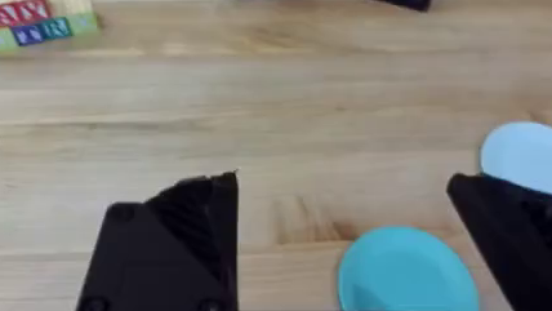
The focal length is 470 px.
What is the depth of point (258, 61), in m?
0.529
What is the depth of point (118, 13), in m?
0.566
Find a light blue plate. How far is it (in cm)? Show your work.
Location: (403, 274)
Endpoints: (342, 260), (478, 297)
Apparent size = √((478 − 342)² + (297 − 260)²) = 141 px
Real size ≈ 11.3 cm
Depth = focal length × real size ÷ apparent size = 470 × 11.3 ÷ 141 = 37.7 cm
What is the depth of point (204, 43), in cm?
54.2
